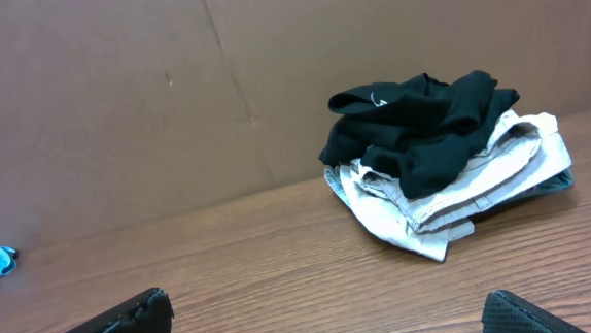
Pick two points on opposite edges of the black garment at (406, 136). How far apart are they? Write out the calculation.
Actual span ≈ 20.6 cm
Opposite edges: (327, 141), (491, 131)
Apparent span = √((491 − 327)² + (141 − 131)²) = 164 px
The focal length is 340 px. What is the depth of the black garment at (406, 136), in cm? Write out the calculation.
Depth = focal length × actual span ÷ apparent span = 340 × 20.6 ÷ 164 = 42.7 cm
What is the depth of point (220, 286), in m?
0.420
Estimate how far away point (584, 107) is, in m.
0.620
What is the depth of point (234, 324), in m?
0.355
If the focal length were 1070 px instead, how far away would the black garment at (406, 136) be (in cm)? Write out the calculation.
Depth = focal length × actual span ÷ apparent span = 1070 × 20.6 ÷ 164 = 134.4 cm
